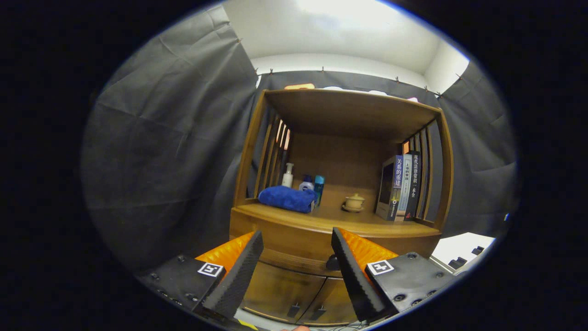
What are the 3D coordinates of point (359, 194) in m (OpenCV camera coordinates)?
(0.279, 0.141, 0.620)

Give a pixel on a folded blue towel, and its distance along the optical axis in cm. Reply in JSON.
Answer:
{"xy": [287, 198], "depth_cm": 43.9}

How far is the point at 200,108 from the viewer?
0.55 meters

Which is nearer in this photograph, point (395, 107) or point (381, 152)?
point (395, 107)

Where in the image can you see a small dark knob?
[331,263]

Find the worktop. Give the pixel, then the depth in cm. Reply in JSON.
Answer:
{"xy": [322, 220], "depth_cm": 37.7}

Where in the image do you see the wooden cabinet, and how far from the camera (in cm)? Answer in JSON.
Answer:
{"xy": [339, 184], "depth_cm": 64.7}

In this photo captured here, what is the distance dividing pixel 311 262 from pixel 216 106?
34.35 inches

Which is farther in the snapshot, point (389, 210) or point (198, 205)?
point (198, 205)

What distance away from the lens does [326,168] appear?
67.2cm

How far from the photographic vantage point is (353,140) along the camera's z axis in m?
0.66

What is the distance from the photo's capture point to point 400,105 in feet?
1.08

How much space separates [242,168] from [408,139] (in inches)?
26.17

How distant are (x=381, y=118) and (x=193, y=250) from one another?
1.17m

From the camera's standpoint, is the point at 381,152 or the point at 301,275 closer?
the point at 301,275

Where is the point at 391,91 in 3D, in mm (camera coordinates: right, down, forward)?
(655, -613, 749)

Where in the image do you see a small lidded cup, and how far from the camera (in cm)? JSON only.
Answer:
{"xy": [353, 202], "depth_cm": 53.2}

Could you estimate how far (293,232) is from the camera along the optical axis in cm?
29.7

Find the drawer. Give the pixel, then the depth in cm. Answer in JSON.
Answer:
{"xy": [294, 242], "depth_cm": 29.4}

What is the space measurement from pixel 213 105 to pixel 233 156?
38.4 cm

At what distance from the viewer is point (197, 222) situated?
61.2 centimetres

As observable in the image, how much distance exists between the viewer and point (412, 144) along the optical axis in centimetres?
47.6

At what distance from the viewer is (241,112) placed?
2.777 feet
